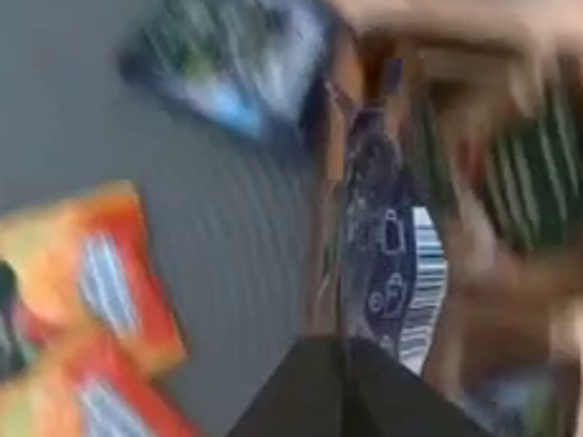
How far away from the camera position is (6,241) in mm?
281

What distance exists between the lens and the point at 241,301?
0.29 m

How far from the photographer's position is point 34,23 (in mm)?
303

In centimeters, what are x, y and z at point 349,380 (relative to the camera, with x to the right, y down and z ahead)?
(0.6, 1.8, 9.1)

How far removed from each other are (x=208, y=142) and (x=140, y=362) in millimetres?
83

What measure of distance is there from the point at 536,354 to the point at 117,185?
0.15 meters

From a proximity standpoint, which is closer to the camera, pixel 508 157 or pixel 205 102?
pixel 508 157

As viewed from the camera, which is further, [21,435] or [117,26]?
[117,26]

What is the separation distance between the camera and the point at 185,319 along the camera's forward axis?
0.935ft

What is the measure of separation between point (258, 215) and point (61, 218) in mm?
69

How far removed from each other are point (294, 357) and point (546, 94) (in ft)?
0.52

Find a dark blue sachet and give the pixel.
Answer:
[377, 256]

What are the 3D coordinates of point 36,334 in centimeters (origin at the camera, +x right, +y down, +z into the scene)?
(-8.7, 4.0, 27.5)

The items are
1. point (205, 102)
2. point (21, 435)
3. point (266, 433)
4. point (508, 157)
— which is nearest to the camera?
point (266, 433)

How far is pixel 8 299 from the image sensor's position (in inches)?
10.88

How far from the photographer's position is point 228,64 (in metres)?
0.30

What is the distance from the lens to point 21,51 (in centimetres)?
30.1

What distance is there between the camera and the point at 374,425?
80 millimetres
